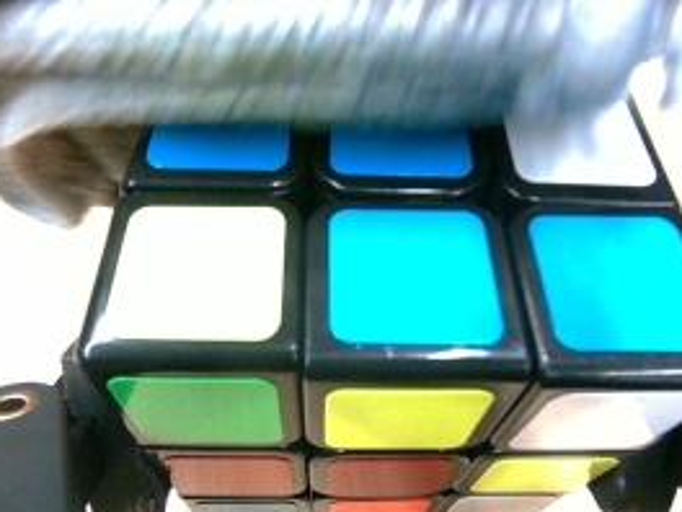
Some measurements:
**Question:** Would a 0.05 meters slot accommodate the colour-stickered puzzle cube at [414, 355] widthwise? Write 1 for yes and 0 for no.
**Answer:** 1

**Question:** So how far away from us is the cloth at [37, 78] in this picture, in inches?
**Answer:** 3.0

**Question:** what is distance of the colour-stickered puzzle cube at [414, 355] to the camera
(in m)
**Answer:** 0.059

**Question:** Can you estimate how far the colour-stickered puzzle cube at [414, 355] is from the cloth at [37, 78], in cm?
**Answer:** 6.3

